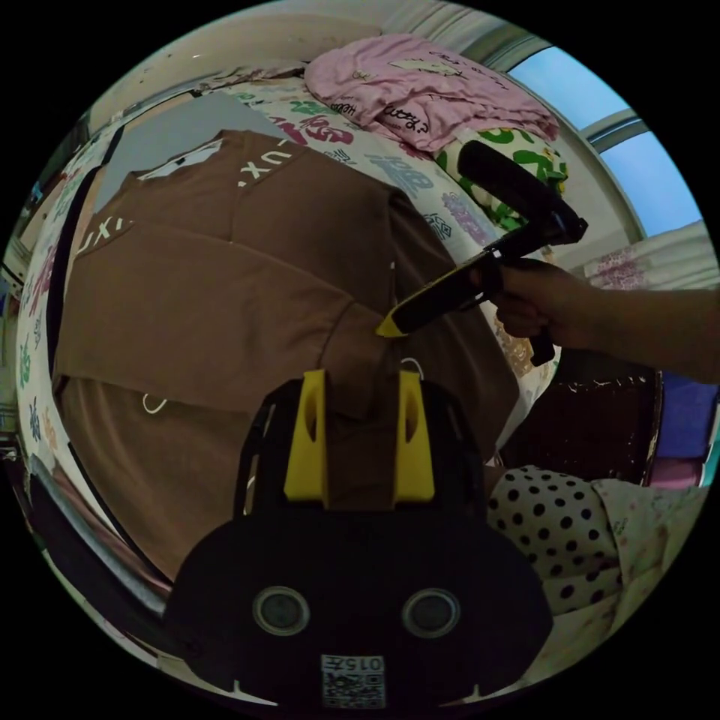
Question: Let me know the depth of the sleeve cuff at (352, 352).
(1) 10.0 inches
(2) 17.9 inches
(3) 5.6 inches
(4) 32.0 inches
Answer: (1)

Question: Where along the depth axis is the brown hoodie at (225, 285), counting from the camera?
(1) 4.7 inches
(2) 8.3 inches
Answer: (2)

Question: Estimate the camera's range to the spot at (345, 267).
(1) 10.7 inches
(2) 6.5 inches
Answer: (1)

Question: Find the distance between the spot at (478, 209) and the camera.
(1) 20.1 inches
(2) 195.8 inches
(3) 43.0 inches
(4) 91.7 inches
Answer: (1)

Question: Range to the spot at (267, 273)?
(1) 17.9 inches
(2) 35.3 inches
(3) 4.6 inches
(4) 9.1 inches
Answer: (4)

Question: Using depth, how far is the sleeve cuff at (352, 352) from the spot at (345, 267)?
(1) 10.1 inches
(2) 4.8 inches
(3) 45.1 inches
(4) 21.4 inches
Answer: (2)

Question: Could you check if the spot at (244, 235) is closer to the camera than 20 inches?
(1) Yes
(2) No
Answer: (1)

Question: Let me know the depth of the spot at (371, 238).
(1) 16.6 inches
(2) 11.7 inches
(3) 8.3 inches
(4) 5.8 inches
Answer: (2)

